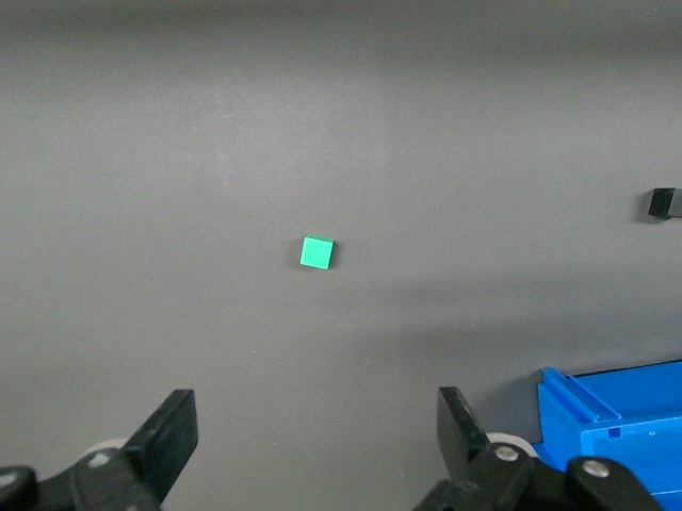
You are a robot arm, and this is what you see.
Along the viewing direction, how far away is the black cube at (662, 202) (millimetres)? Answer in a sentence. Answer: That's 534 mm.
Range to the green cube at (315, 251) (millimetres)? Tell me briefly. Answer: 528 mm from the camera.
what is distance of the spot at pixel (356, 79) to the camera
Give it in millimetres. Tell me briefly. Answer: 523 mm.
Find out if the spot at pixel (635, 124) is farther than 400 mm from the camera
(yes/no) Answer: Yes.
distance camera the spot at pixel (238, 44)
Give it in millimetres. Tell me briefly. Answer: 517 mm.
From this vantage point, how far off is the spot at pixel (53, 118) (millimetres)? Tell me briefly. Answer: 535 mm, roughly.
